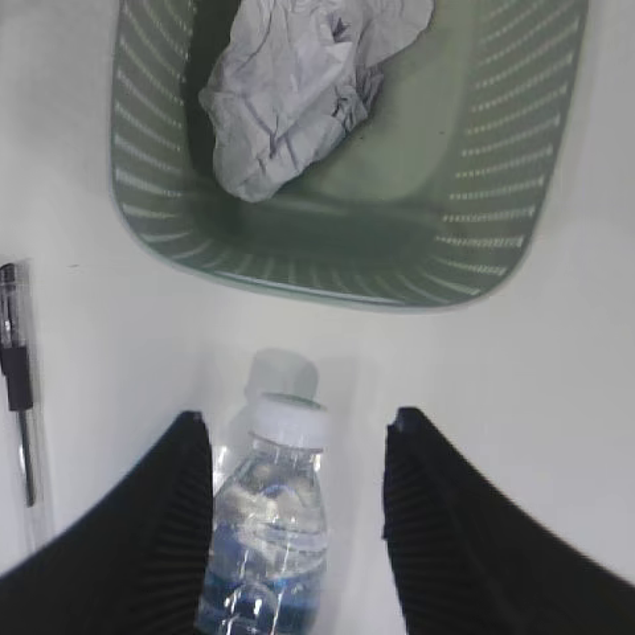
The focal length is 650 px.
<question>If this photo were flipped left-to-right, would the pen at (9, 283) appear to the right or left of the bottle at (262, 589)? Answer in JSON.</question>
<answer>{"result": "right"}</answer>
<question>If the pen at (9, 283) were pushed farther away from the gripper in the camera view, which side of the gripper would it end up on, right or left? Answer in JSON.</question>
<answer>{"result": "left"}</answer>
